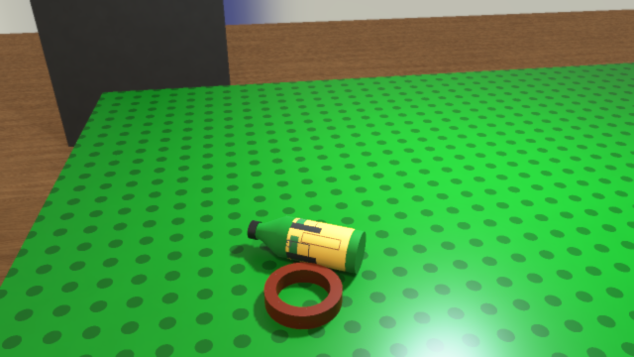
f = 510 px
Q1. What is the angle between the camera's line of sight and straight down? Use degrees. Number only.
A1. 60

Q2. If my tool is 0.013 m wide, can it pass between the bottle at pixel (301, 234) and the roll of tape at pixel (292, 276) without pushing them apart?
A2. No.

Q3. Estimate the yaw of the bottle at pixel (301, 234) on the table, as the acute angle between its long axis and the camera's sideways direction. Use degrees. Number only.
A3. 19

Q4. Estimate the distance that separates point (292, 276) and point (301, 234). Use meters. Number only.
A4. 0.063

